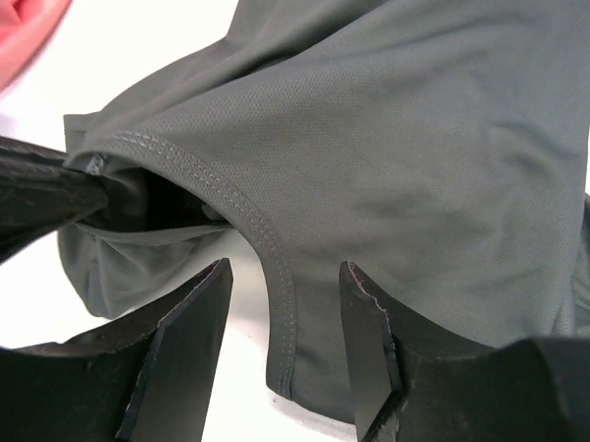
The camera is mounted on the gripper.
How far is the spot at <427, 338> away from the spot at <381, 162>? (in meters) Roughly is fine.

Roughly 0.12m in a straight line.

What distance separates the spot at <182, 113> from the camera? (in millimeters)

Looks like 147mm.

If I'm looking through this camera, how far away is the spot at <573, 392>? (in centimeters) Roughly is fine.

3cm, roughly.

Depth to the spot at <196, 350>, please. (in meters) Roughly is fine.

Its depth is about 0.10m.

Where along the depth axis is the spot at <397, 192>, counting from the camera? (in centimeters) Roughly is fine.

Close to 19cm.

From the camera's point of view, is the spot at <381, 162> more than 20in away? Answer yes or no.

No.

